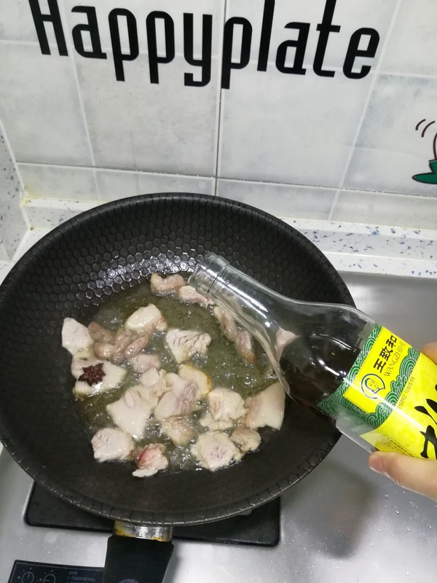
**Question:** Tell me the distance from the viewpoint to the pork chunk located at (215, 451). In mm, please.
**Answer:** 617mm

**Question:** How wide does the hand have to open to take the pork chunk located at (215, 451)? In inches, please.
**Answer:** 1.7in

